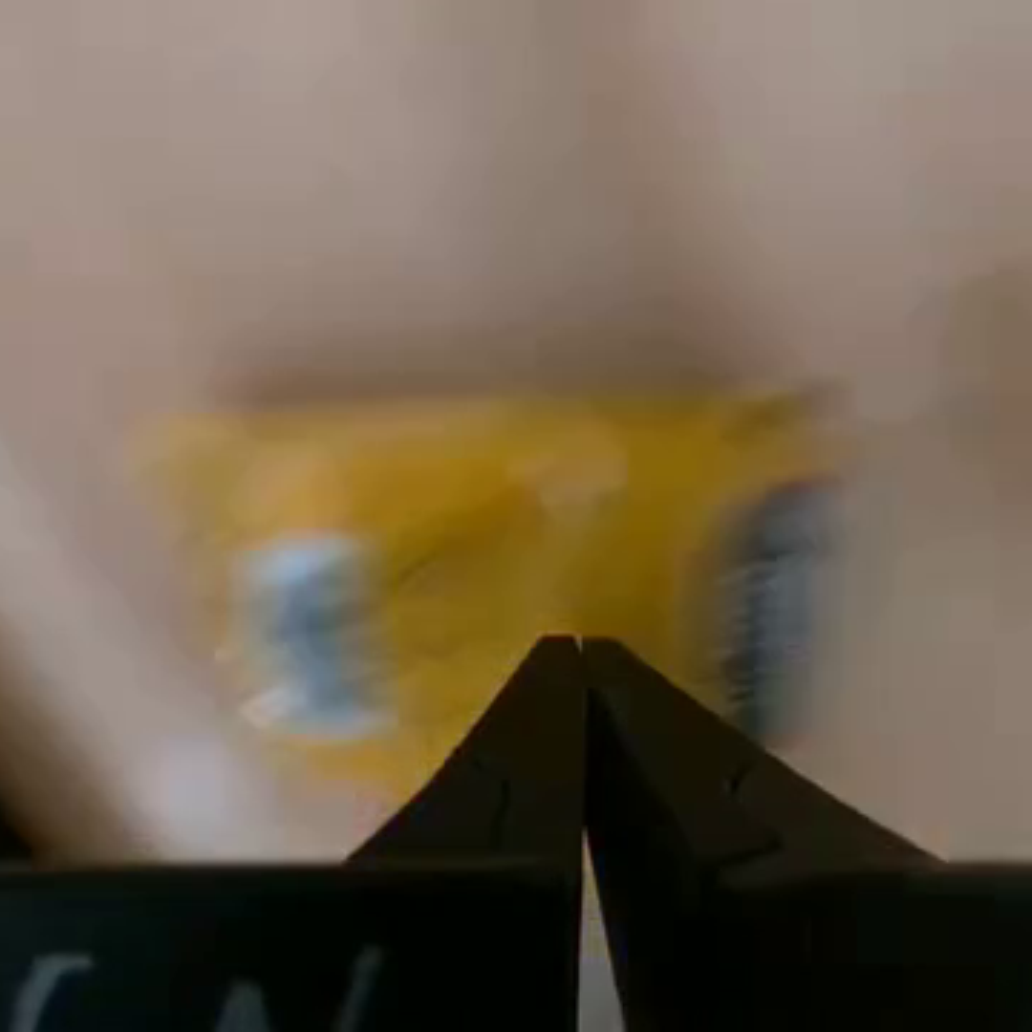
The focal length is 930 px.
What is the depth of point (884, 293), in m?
0.098
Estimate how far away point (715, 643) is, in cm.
11.2
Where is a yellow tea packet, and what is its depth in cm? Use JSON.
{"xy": [431, 586], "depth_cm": 11.1}
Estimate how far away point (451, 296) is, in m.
0.104
